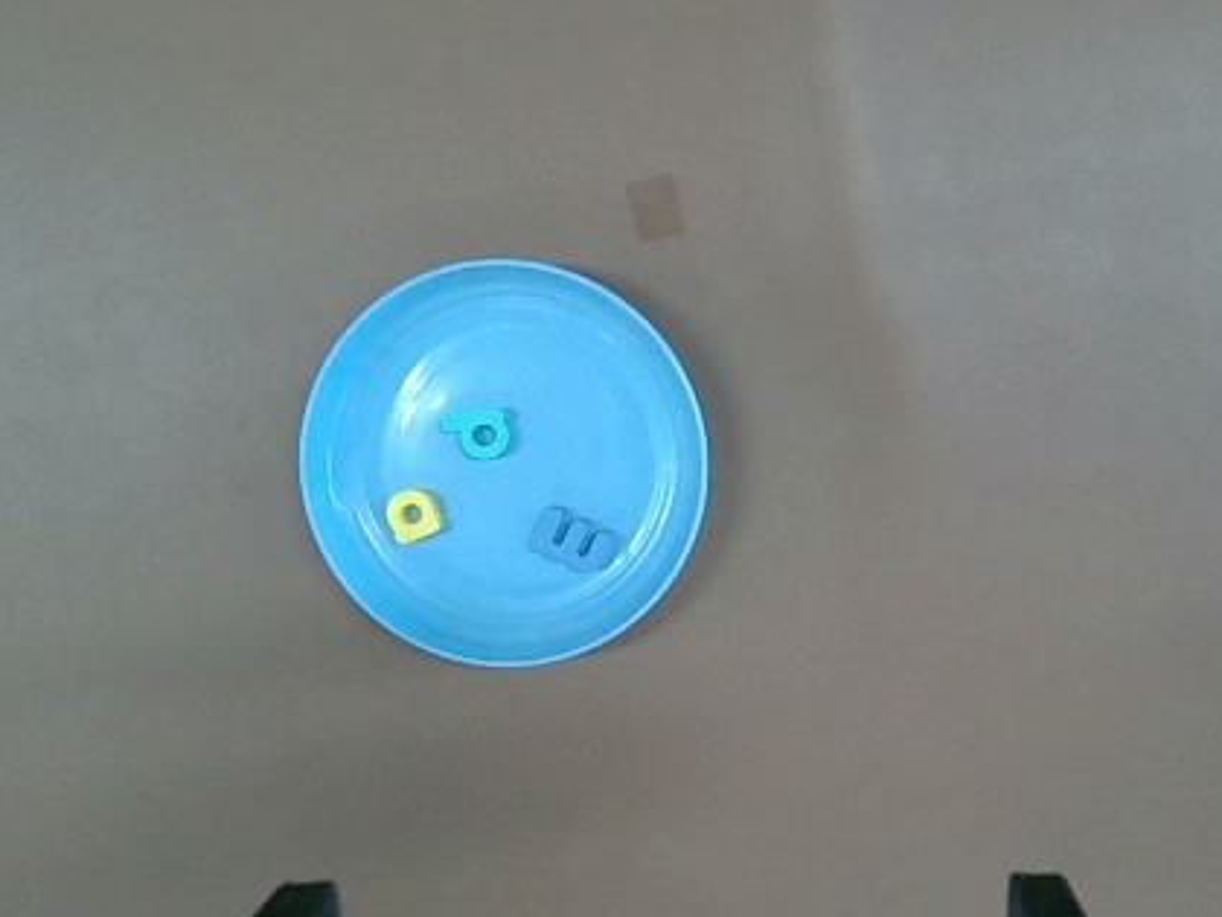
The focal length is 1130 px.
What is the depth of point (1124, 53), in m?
0.551
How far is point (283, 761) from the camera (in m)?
0.584
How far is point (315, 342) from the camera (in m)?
0.565
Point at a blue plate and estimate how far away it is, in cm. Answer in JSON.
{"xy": [504, 443], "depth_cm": 56.3}
